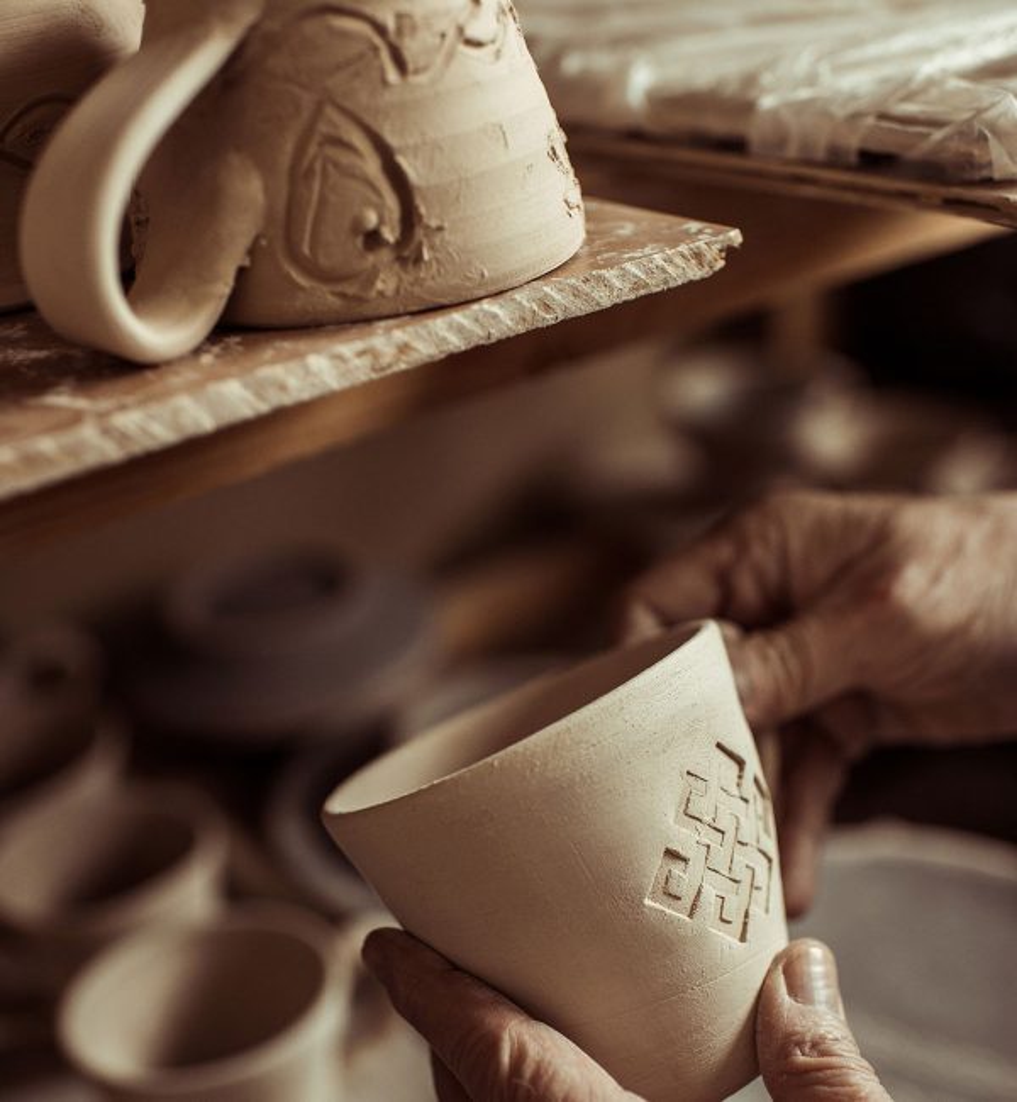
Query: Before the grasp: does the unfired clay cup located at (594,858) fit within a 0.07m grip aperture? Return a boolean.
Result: false
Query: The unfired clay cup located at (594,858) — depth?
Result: around 35.8cm
